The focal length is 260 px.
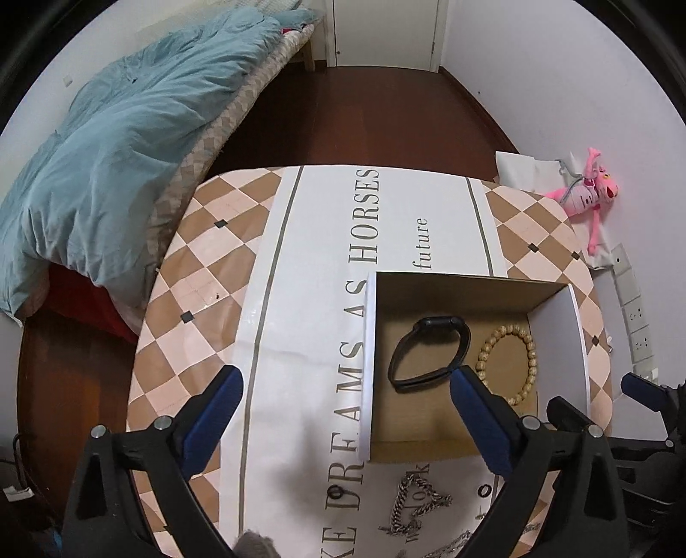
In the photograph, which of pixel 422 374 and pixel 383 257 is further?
pixel 383 257

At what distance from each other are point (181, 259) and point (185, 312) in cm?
7.2

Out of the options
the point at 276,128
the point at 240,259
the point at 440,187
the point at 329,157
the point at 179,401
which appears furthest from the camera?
the point at 276,128

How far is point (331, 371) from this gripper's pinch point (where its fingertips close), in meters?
0.091

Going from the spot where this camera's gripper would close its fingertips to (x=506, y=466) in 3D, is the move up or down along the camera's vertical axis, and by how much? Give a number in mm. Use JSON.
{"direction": "down", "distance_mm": 18}

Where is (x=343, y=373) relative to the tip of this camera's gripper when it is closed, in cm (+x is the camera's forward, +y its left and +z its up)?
(8.4, 0.1, -3.3)

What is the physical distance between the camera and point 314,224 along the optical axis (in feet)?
0.917

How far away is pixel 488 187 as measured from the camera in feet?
1.008

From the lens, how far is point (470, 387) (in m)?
0.090

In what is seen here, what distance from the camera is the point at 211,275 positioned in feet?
0.841

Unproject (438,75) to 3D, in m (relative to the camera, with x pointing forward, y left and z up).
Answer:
(1.561, -0.796, 1.840)

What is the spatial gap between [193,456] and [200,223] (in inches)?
11.72

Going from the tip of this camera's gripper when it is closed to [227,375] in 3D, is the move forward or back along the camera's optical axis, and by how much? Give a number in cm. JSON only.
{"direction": "back", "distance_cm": 3.3}

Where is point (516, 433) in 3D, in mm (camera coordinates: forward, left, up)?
(61, -53, -44)

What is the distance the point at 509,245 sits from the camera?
0.266 meters

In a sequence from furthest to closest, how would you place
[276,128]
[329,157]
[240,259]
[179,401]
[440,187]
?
1. [276,128]
2. [329,157]
3. [440,187]
4. [240,259]
5. [179,401]

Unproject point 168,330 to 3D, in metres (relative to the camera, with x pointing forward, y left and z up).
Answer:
(0.230, 0.185, -0.040)

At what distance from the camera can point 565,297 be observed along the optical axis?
167 millimetres

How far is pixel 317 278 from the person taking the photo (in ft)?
0.827

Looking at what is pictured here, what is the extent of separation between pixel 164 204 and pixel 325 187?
265 millimetres

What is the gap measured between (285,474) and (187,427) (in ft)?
0.512

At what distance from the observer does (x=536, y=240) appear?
27.0cm

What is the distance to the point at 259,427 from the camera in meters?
0.194

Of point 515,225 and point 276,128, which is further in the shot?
point 276,128

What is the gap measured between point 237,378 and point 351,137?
1225 millimetres

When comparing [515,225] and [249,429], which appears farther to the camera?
[515,225]

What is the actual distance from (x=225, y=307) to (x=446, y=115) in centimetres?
158.0
